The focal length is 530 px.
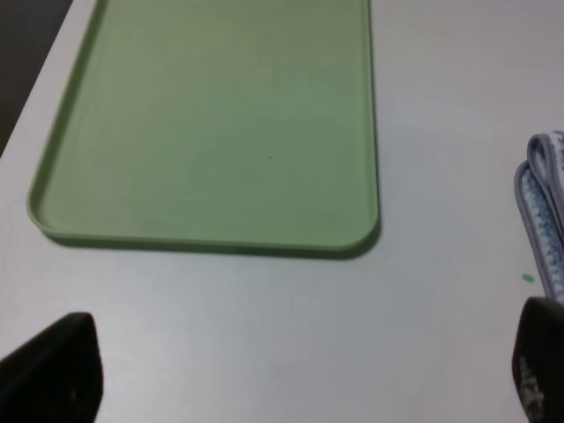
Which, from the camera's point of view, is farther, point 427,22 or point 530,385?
point 427,22

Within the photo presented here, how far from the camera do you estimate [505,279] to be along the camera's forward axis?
38.9 centimetres

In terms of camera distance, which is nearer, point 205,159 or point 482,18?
point 205,159

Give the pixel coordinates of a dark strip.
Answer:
(31, 63)

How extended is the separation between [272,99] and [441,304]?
0.227 meters

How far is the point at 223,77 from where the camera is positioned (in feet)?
1.609

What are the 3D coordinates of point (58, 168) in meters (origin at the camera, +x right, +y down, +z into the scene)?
(-0.180, -0.033, 0.436)

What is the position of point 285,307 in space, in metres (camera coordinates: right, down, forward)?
(0.003, 0.069, 0.377)

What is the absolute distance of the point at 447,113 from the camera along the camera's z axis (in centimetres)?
47.1

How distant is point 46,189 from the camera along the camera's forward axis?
424 millimetres

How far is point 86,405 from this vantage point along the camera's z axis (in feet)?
0.337

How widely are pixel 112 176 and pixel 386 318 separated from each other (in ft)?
0.786

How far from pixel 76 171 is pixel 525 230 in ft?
1.162

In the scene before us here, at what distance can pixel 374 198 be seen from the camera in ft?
1.352

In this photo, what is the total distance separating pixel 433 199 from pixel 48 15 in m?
0.478

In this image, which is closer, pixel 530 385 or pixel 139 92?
pixel 530 385

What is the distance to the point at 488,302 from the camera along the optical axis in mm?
380

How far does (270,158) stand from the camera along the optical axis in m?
0.443
